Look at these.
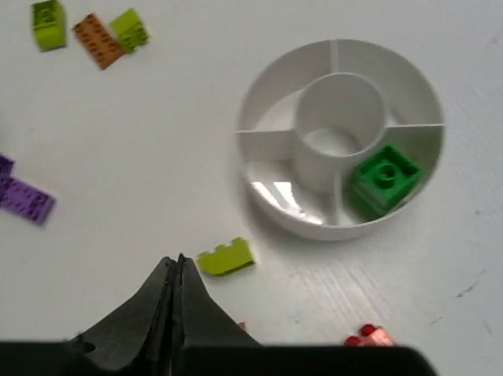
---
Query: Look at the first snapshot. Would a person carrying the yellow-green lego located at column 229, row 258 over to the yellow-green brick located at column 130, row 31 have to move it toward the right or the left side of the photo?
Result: Left.
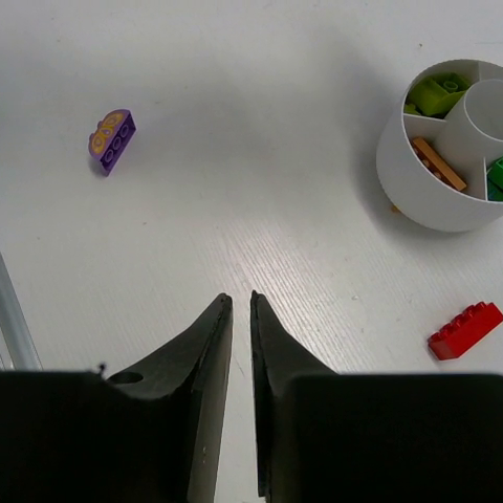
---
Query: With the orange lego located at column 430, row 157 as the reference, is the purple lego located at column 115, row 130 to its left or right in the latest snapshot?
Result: Left.
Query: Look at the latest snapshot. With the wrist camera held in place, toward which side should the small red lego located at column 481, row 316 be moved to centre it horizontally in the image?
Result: Left.
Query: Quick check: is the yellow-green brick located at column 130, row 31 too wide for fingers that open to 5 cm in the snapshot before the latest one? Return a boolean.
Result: False
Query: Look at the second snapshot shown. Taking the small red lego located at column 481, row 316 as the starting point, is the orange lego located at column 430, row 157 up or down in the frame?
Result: Up.
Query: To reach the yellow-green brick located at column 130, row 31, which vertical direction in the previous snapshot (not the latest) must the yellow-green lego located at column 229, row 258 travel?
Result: Up.
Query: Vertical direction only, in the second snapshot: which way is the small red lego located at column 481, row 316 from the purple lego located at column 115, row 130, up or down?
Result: Down.
